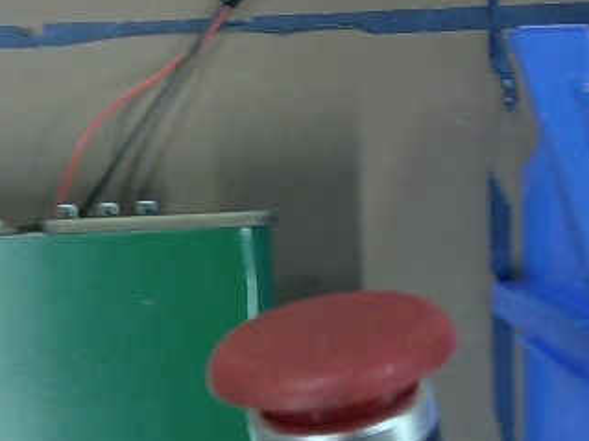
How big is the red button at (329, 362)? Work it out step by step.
Real size ~ 4.2 cm
Edge pixels: (211, 389), (454, 335)
Size in the image = sqrt((454 - 211)**2 + (389 - 335)**2) = 249 px
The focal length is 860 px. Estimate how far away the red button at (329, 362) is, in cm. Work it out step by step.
Depth = focal length * real size / size in the image = 860 * 4.2 / 249 = 14.5 cm
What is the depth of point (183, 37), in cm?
37.1
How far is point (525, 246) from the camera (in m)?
0.374
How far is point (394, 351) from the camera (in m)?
0.139
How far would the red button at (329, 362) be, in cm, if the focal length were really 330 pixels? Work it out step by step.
Depth = focal length * real size / size in the image = 330 * 4.2 / 249 = 5.6 cm
